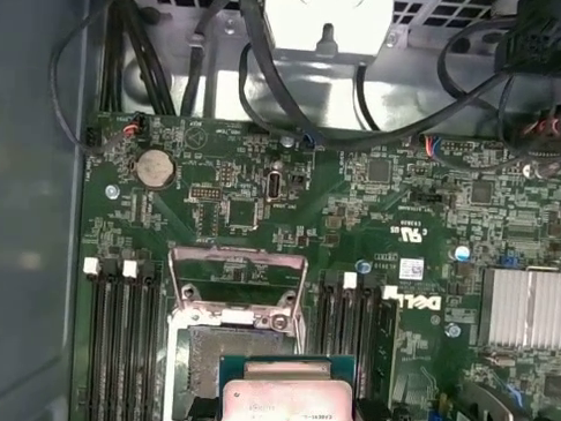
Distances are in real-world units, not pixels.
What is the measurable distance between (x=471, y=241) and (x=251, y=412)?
174 millimetres

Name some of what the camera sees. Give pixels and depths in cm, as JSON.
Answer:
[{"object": "motherboard", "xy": [412, 189], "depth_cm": 26.0}]

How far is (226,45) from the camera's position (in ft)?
0.889

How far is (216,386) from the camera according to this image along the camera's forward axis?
247 millimetres

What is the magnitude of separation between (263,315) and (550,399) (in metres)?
0.171

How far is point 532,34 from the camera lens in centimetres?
18.3

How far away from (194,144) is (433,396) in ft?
0.642

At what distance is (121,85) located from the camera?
0.270m

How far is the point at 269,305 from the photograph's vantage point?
25.2 cm

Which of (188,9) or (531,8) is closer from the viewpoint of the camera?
(531,8)

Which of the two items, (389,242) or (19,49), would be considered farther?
(389,242)

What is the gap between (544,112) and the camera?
0.845 feet

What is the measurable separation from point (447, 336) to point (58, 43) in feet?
0.830

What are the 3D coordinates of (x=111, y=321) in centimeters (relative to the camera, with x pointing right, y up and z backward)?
(-9.4, -6.1, -24.6)

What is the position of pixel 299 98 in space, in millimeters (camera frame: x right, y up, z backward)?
(11, 65, -271)

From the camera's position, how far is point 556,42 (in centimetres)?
18.0

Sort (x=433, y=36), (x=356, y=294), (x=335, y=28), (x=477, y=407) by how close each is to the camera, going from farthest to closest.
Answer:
(x=433, y=36)
(x=356, y=294)
(x=477, y=407)
(x=335, y=28)

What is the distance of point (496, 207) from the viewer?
0.261 meters
